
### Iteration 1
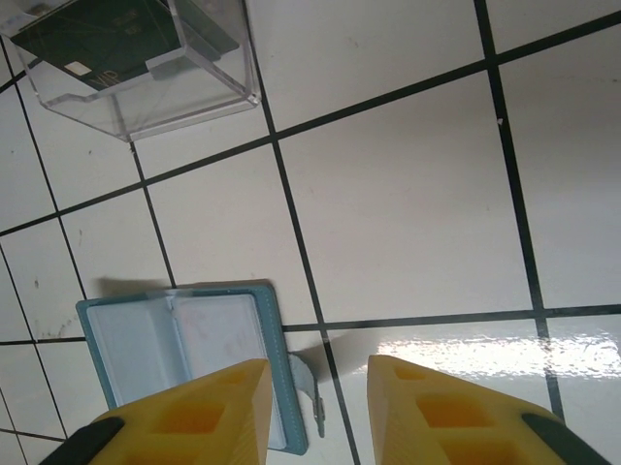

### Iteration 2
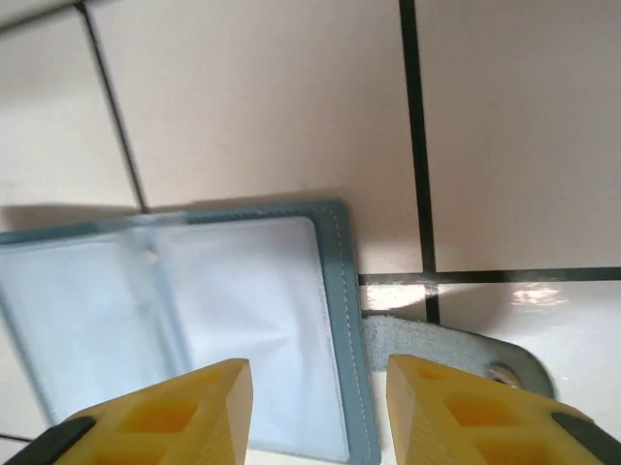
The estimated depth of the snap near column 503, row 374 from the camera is 11.8cm.
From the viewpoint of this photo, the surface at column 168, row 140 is 12.9cm away.
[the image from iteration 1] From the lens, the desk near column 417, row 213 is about 16.6cm away.
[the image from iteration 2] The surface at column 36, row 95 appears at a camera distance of 14.0cm.
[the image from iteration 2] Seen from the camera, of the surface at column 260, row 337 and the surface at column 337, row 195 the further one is the surface at column 260, row 337.
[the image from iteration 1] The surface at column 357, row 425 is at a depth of 20.4cm.
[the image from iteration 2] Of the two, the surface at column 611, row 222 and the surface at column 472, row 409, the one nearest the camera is the surface at column 472, row 409.
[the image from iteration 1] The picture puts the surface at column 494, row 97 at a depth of 14.4cm.
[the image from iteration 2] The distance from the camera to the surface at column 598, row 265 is 10.2cm.
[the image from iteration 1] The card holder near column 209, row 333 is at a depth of 22.6cm.
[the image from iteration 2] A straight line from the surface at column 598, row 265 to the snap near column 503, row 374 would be 4.2cm long.
